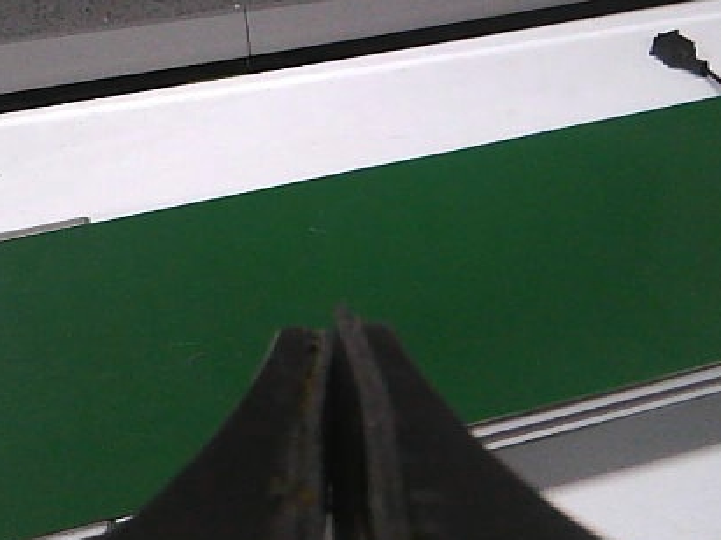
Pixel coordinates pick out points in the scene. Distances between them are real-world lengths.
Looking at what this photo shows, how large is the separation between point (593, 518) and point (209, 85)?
0.365m

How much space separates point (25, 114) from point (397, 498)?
1.810 ft

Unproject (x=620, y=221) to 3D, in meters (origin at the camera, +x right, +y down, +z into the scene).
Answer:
(0.121, -0.023, 0.407)

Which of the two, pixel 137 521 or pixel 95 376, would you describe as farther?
pixel 95 376

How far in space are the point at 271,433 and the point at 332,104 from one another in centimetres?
49.7

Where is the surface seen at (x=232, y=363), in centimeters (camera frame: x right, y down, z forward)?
(-5.3, 3.9, 36.0)

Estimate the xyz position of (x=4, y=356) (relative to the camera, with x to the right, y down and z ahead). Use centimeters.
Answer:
(-14.9, 3.6, 36.2)

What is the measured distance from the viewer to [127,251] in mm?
398

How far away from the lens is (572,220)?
0.408 m

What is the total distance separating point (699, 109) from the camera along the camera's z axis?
458 mm

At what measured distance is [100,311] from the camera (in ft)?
1.237

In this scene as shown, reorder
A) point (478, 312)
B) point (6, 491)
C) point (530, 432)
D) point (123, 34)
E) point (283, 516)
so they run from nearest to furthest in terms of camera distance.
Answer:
point (283, 516)
point (6, 491)
point (530, 432)
point (478, 312)
point (123, 34)

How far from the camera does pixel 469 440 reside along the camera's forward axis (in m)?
0.087

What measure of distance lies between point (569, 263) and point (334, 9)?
276 millimetres

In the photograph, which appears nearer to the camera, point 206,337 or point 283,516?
point 283,516

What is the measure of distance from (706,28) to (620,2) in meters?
0.063

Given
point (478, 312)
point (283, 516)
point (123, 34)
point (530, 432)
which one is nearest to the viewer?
point (283, 516)

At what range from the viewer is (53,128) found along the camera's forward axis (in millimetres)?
554

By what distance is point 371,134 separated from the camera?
21.65 inches

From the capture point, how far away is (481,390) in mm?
350

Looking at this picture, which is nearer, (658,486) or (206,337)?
(206,337)

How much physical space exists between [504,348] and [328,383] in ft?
0.852

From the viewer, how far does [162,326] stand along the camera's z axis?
37.2 centimetres
